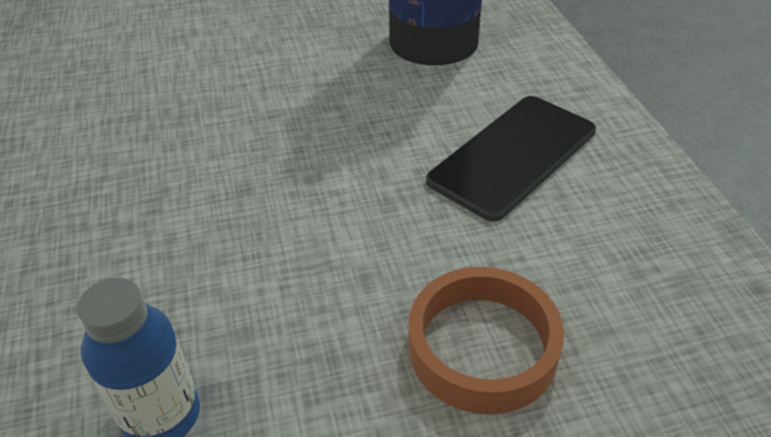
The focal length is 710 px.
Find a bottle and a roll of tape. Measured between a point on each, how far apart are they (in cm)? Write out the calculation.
Bottle: pixel (136, 361), depth ≈ 35.2 cm
Roll of tape: pixel (495, 291), depth ≈ 46.4 cm
Offset in the image plane ≈ 19.5 cm
Depth offset = 46.4 - 35.2 = 11.2 cm
Distance = √(offset in the image plane² + depth offset²) = √(19.5² + 11.2²) = 22.5 cm
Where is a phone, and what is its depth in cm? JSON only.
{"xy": [510, 157], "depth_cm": 56.3}
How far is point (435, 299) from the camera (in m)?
0.452
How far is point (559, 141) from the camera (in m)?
0.576
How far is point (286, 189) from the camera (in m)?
0.553
